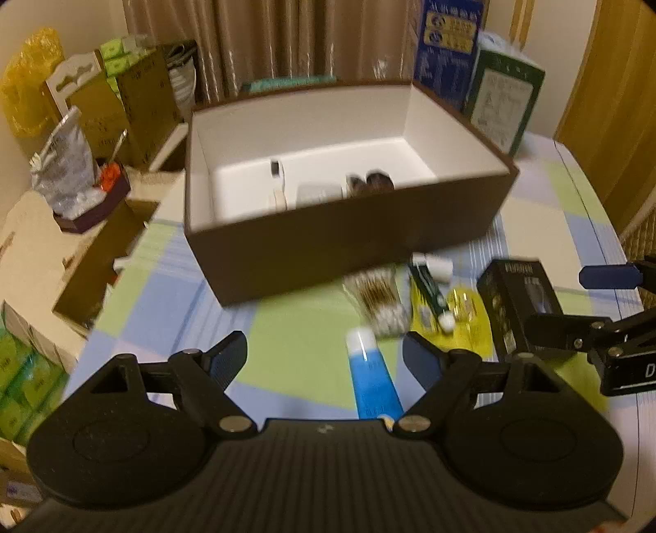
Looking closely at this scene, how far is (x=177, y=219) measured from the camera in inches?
14.91

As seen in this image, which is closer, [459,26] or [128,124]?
[459,26]

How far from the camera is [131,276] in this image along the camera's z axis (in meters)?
0.320

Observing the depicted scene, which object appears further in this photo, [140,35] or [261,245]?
[140,35]

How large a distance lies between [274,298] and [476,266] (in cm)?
24.2

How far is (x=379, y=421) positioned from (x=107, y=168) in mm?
1104

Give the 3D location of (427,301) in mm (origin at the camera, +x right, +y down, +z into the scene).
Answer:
(99, 40, 288)

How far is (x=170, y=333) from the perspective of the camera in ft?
0.917

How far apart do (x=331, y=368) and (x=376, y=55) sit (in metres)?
1.409

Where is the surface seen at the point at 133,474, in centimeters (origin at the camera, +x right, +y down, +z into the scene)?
(-3.6, 4.0, 3.8)

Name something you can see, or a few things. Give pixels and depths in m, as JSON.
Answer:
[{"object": "checked bench", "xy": [295, 353], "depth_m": 0.276}]

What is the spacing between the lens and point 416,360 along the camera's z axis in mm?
117

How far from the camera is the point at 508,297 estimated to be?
0.865 ft

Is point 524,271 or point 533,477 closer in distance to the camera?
point 533,477

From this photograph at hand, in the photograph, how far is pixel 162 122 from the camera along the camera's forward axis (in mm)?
1036

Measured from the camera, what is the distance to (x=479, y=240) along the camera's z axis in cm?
36.6

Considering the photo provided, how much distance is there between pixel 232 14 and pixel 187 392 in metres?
1.590

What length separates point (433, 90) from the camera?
0.421 meters
